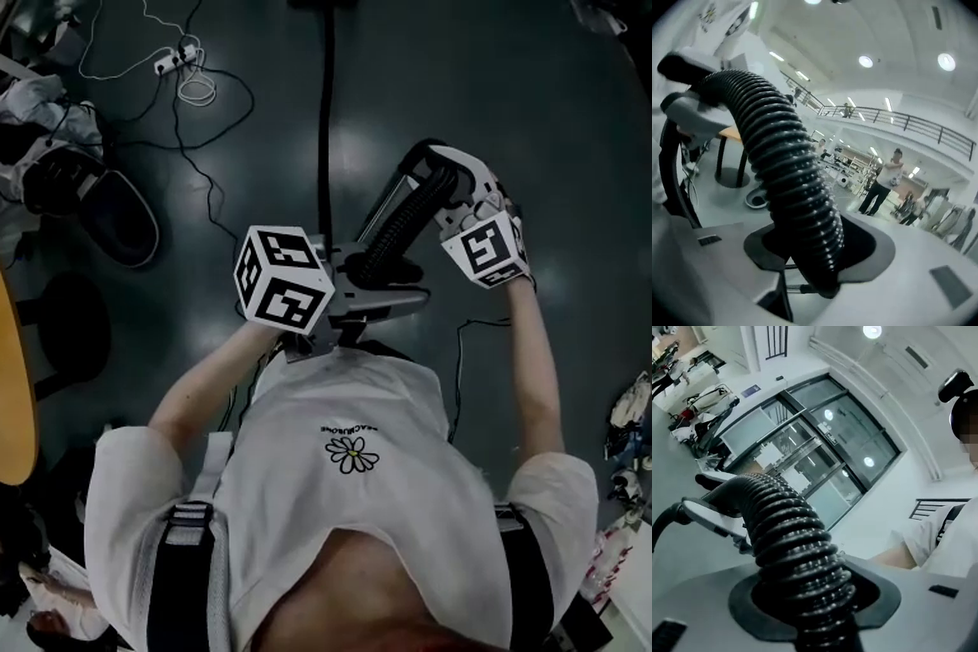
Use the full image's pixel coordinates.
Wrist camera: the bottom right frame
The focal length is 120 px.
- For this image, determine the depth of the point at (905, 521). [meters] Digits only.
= 2.804
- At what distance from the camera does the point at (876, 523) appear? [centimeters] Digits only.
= 265.3
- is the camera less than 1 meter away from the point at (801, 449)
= No.
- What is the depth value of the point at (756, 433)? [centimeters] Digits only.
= 264.3
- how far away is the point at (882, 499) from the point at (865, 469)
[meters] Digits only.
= 0.966
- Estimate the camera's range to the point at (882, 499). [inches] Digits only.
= 108.1
